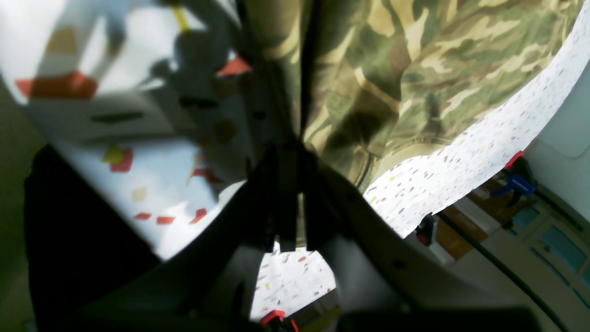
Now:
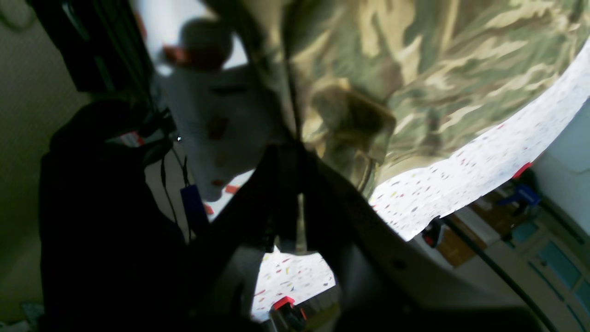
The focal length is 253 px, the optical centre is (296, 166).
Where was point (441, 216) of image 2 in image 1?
[434, 212]
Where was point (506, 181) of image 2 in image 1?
[498, 171]
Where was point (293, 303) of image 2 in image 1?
[283, 315]
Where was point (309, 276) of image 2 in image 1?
[296, 288]
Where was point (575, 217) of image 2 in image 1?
[572, 204]
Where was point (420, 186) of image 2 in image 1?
[402, 188]
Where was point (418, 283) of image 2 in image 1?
on the gripper
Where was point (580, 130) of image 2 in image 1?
[571, 115]
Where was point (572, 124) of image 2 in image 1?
[563, 109]
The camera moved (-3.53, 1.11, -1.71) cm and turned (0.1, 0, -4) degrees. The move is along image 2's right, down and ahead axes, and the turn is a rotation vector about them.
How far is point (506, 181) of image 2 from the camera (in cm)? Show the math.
In image 1: (498, 171)
Lens distortion: small
With the camera's turn undone = (498, 171) rotated by (-0.1, 0, 4) degrees = (497, 186)
Parallax in x = 497 − 506 = -9 px, too small to triangulate
Estimated depth ≈ 68.5 cm
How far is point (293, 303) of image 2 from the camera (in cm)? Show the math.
In image 1: (283, 315)
Lens distortion: small
With the camera's turn undone = (283, 315) rotated by (-0.1, 0, 4) degrees = (273, 314)
Parallax in x = 273 − 293 = -20 px
Pixels from centre = 273 − 296 = -23 px
Depth = (focal length × move right − pixels from centre × move ahead) ÷ parallax = (253 × (-3.53) − (-23) × (-1.71)) ÷ (-20) = (-893.09 − 39.33) ÷ (-20) = -932.42 ÷ (-20) = 46.6 cm
